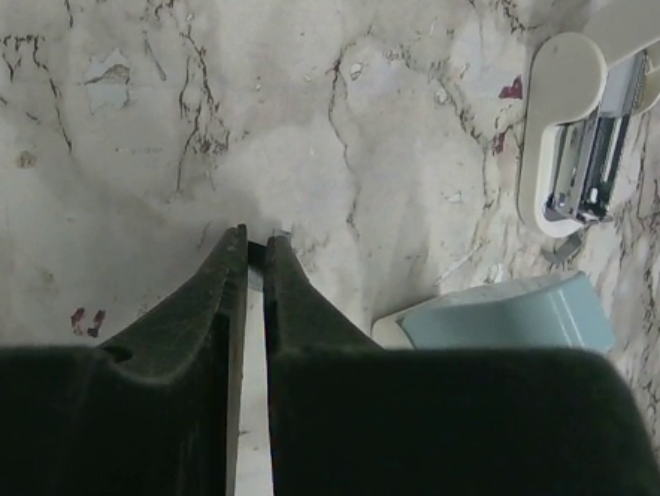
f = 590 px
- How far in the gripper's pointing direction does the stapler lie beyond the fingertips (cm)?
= 4.2
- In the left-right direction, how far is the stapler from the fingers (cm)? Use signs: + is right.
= 9.2
